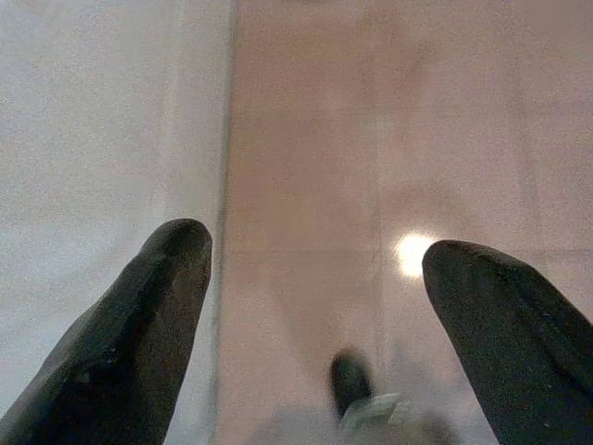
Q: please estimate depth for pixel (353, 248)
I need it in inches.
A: 27.2 inches
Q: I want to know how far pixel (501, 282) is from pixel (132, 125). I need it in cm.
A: 41.9 centimeters
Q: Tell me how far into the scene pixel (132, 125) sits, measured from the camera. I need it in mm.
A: 409 millimeters
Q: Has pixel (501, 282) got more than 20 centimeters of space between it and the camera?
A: No
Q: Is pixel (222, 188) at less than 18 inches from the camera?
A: No
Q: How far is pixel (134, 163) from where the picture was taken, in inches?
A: 16.2 inches
